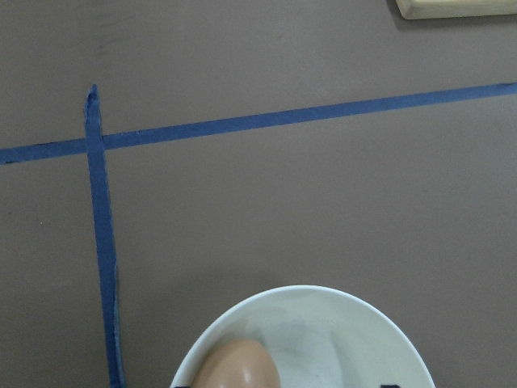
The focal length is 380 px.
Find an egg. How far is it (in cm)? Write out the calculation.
Position in the image: (234, 365)
Edge pixels: (203, 363), (274, 363)
Size in the image = 274 − 203 = 71 px
True size ≈ 3.4 cm
Depth = focal length × true size ÷ size in the image = 380 × 3.4 ÷ 71 = 18.2 cm
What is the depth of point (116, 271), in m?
0.209
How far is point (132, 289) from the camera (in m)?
0.208
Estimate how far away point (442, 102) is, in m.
0.277
